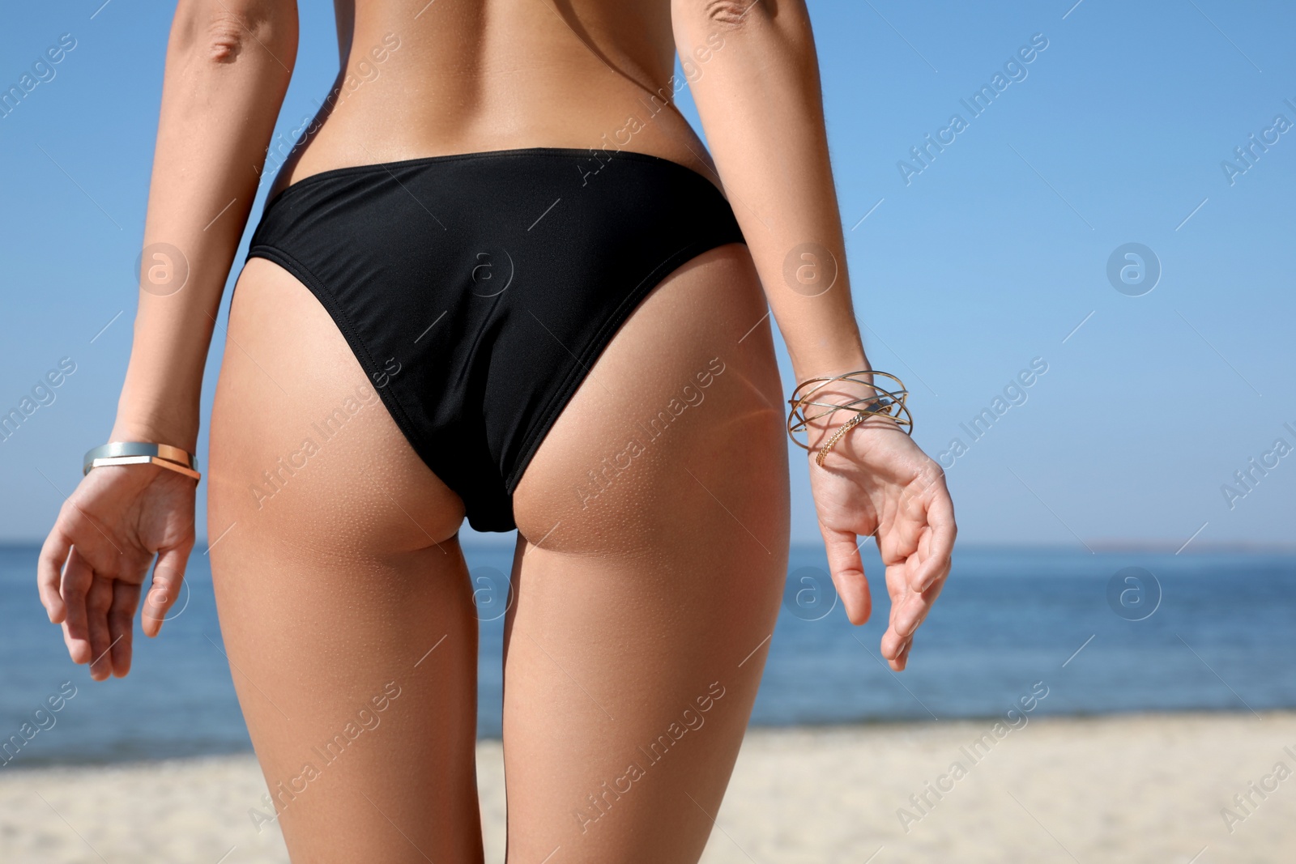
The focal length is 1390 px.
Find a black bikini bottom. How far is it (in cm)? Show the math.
Pixel: (489, 287)
Edge pixels: (341, 330), (734, 222)
Apparent span = sqrt((734 - 341)^2 + (330 - 222)^2) = 408 px
True span ≈ 26.0 cm
Distance from the camera = focal length * true span / apparent span = 1390 * 26.0 / 408 = 88.6 cm
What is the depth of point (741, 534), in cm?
87.3
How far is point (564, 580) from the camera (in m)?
0.869
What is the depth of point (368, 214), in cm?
89.8
